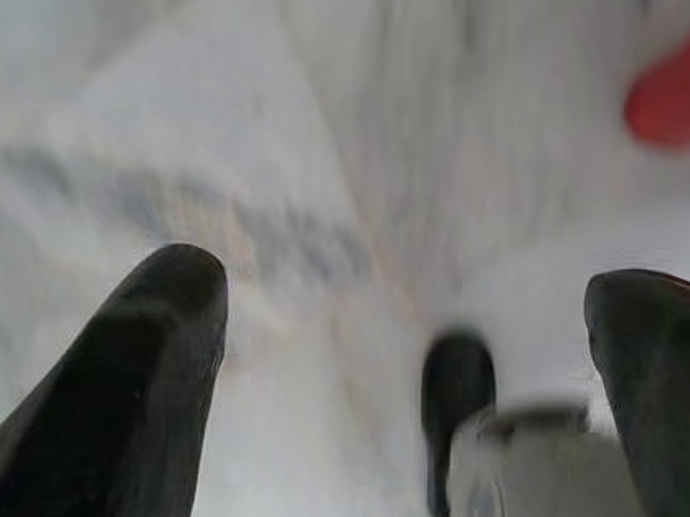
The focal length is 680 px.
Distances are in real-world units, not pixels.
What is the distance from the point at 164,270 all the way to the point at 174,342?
1.9cm

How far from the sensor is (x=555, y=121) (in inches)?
25.14

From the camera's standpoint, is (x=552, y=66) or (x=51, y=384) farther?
(x=552, y=66)

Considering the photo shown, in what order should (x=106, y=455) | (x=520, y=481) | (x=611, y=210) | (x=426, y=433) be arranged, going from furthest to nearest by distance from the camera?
1. (x=611, y=210)
2. (x=426, y=433)
3. (x=520, y=481)
4. (x=106, y=455)

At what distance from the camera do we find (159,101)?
0.660m

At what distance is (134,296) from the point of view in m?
0.083

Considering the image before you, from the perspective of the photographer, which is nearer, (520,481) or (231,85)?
(520,481)

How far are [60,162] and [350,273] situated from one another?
0.310m

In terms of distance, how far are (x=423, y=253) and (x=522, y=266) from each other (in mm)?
97

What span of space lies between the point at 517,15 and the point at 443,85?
9.9 centimetres

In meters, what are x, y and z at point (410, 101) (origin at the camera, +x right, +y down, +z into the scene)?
(0.063, -0.153, 0.647)

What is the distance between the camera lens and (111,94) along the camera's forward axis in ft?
2.176

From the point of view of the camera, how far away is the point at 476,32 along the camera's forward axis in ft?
2.108

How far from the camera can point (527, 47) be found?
64.0cm

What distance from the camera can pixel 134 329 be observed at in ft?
0.244

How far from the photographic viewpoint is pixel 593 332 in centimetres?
10.2

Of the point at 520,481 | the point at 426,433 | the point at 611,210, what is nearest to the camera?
the point at 520,481

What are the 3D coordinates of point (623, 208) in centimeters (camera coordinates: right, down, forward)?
(26.8, -4.8, 63.6)

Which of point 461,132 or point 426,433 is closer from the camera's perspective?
point 426,433

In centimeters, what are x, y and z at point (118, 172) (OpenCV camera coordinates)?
(-22.5, -8.5, 66.4)

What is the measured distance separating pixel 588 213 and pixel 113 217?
1.530 feet

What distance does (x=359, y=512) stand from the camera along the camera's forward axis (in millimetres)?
653

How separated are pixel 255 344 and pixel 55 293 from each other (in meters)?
0.208
